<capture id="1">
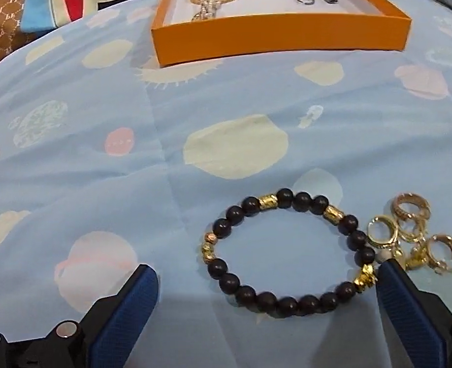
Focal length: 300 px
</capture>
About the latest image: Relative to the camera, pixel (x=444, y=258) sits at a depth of 10.5 cm.
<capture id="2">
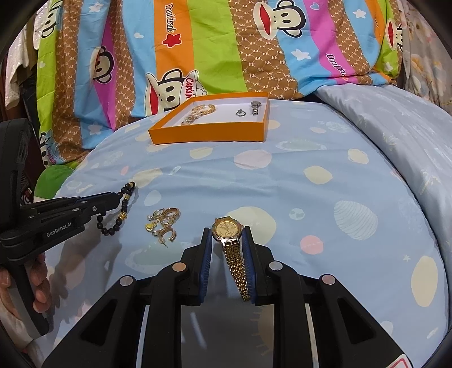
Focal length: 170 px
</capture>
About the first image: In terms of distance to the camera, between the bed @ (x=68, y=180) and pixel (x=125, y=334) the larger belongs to the bed @ (x=68, y=180).
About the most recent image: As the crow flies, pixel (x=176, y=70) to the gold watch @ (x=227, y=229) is 56.3 cm.
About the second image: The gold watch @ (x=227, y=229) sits 12.5 cm from the camera.
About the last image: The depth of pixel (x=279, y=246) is 13.3 cm.
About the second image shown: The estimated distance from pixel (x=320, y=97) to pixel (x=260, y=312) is 49.5 cm.
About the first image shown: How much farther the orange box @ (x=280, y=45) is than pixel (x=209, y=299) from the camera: 9.4 cm.
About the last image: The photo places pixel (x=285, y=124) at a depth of 28.5 cm.
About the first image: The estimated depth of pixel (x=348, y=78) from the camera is 18.4 cm.
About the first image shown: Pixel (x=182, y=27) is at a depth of 19.2 cm.
